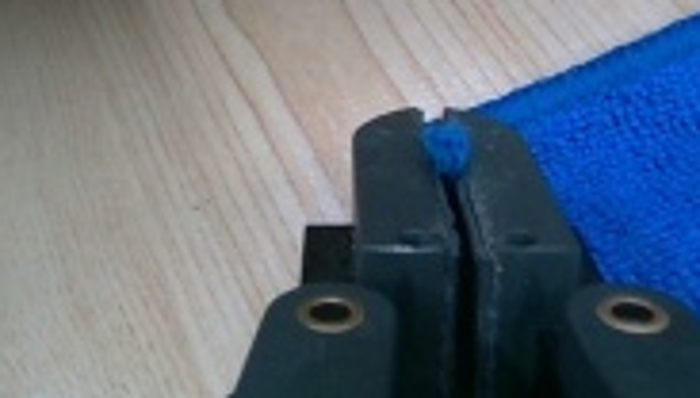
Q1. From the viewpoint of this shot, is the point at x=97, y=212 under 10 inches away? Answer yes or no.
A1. yes

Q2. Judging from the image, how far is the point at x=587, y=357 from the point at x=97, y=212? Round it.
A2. Around 4 inches.

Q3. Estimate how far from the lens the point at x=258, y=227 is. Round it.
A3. I'd estimate 5 inches.

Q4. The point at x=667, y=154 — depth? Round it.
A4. 4 inches.

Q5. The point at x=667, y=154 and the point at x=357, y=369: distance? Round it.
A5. Estimated: 3 inches.

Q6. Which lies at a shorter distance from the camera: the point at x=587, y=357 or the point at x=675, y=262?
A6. That's the point at x=587, y=357.

